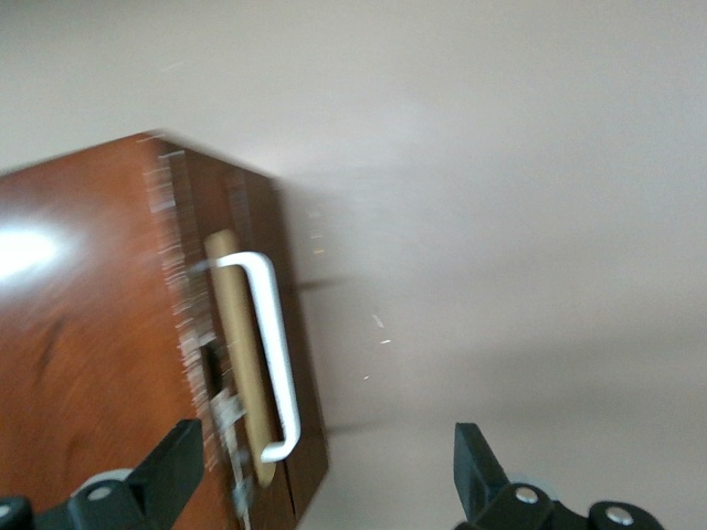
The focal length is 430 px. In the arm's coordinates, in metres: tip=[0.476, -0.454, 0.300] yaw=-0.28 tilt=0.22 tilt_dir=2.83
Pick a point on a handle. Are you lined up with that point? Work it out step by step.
Handle: at (271, 343)
Going straight down, the gripper lands at: (409, 302)
Error right in the image ≈ -0.090 m
Error up in the image ≈ -0.007 m
Image right, in the arm's axes = (cos(yaw), sin(yaw)) = (cos(-0.28), sin(-0.28)) = (0.961, -0.276)
Image up, in the arm's axes = (-sin(yaw), cos(yaw)) = (0.276, 0.961)
Move = error right × image right + error up × image up = -0.090 × (0.961, -0.276) + (-0.007) × (0.276, 0.961) = (-0.088, 0.018) m
Target = tip + move = (0.476, -0.454) + (-0.088, 0.018) = (0.388, -0.436) m
Length of the move = √((-0.088)² + 0.018²) = 0.090 m
Lined up (within 0.02 m)? 0.090 ≥ 0.02, so no
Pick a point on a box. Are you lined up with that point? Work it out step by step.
Box: at (87, 332)
Going straight down, the gripper lands at: (409, 302)
Error right in the image ≈ -0.208 m
Error up in the image ≈ 0.010 m (measured parallel to the ground, though from here the point appears below the landing spot)
Image right, in the arm's axes = (cos(yaw), sin(yaw)) = (cos(-0.28), sin(-0.28)) = (0.961, -0.276)
Image up, in the arm's axes = (-sin(yaw), cos(yaw)) = (0.276, 0.961)
Move = error right × image right + error up × image up = -0.208 × (0.961, -0.276) + 0.010 × (0.276, 0.961) = (-0.197, 0.067) m
Target = tip + move = (0.476, -0.454) + (-0.197, 0.067) = (0.279, -0.387) m
Length of the move = √((-0.197)² + 0.067²) = 0.208 m
Lined up (within 0.02 m)? 0.208 ≥ 0.02, so no
